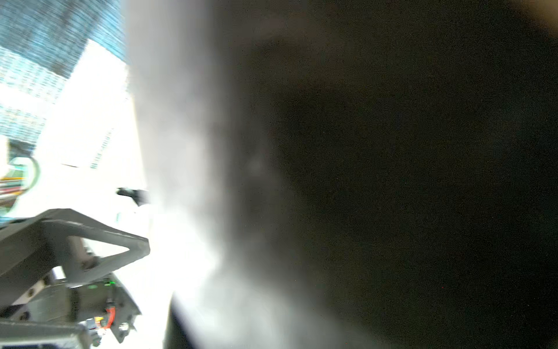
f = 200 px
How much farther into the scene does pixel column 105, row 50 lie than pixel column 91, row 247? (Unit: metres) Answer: ~0.360 m.
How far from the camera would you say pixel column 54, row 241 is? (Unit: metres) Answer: ~0.159 m.
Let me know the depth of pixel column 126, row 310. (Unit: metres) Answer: ~0.411 m.
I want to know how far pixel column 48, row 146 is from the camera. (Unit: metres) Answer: ~0.505 m.
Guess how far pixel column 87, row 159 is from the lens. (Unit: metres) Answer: ~0.575 m.
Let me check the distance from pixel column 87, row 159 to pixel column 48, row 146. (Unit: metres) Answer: ~0.082 m.
